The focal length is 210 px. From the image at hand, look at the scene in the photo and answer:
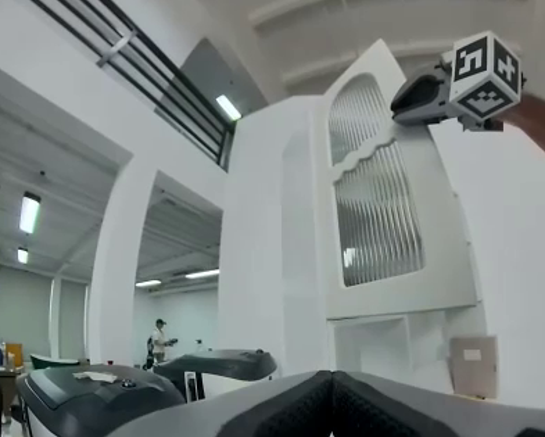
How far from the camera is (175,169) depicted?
1.808 meters

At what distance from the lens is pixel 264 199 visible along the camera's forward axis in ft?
6.449

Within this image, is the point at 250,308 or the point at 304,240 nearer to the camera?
the point at 304,240

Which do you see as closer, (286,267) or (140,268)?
(286,267)

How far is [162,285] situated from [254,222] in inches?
212.14

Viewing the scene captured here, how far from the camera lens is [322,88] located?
485.5 centimetres

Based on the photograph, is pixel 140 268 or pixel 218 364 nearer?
pixel 218 364

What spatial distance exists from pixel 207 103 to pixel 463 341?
329.8cm

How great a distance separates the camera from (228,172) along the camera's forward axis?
2465 mm

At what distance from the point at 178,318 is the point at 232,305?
5333 millimetres

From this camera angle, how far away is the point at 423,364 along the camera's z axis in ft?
2.485

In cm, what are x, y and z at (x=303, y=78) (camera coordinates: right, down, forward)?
(55.4, -334.6, 473.2)

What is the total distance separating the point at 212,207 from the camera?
2.203 meters

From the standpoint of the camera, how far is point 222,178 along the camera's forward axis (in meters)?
2.353

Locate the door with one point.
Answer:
(387, 194)

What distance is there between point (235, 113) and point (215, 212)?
3.625 m

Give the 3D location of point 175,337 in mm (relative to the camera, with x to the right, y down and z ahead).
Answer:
(-3090, 3359, 5629)

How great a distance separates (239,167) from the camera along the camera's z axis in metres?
2.392
